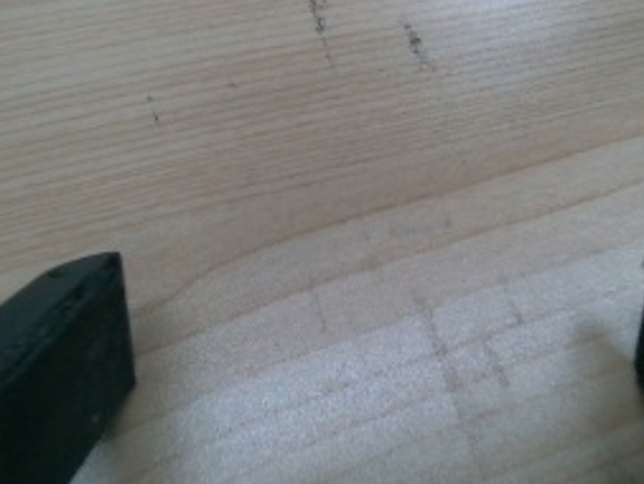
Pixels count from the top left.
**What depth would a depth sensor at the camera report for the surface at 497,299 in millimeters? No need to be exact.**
About 97 millimeters.

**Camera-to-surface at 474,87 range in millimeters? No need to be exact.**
About 117 millimeters.

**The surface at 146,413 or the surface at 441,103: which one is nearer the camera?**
The surface at 146,413.

